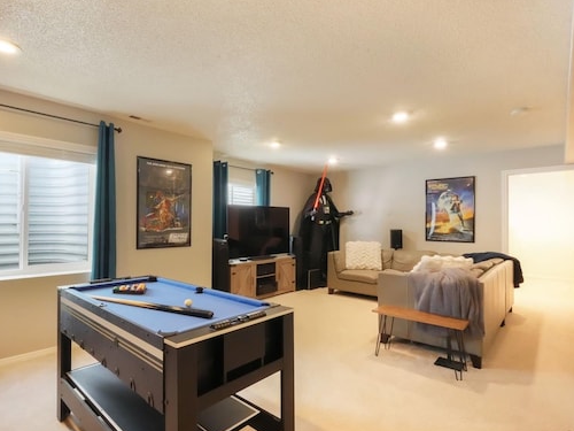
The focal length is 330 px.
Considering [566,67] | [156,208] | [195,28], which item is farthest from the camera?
[156,208]

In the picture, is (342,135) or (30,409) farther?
(342,135)

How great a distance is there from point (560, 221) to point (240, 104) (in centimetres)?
731

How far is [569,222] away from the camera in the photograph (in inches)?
275

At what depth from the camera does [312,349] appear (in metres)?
3.22

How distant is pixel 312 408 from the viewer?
2220mm

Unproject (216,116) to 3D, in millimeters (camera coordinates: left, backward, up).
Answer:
(753, -3434, 1039)

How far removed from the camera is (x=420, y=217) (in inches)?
237

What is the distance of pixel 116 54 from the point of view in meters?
2.14

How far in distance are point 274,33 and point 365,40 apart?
0.55 meters

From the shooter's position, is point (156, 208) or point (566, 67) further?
point (156, 208)

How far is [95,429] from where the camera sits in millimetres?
1657

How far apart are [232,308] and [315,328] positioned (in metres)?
2.30

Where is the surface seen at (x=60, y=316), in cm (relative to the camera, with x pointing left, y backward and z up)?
(152, -210, -68)

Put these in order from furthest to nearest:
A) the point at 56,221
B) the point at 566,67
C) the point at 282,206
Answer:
the point at 282,206 > the point at 56,221 > the point at 566,67

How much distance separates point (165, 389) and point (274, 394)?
1.35 m

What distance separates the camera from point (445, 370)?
2.83 metres

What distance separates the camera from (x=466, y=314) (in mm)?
2919

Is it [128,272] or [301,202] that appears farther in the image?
[301,202]

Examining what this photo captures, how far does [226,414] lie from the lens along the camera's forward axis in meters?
1.80

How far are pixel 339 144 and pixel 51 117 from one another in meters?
3.40

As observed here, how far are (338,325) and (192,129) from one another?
2941 mm

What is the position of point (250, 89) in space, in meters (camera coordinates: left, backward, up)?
(0.31, -2.75, 1.05)
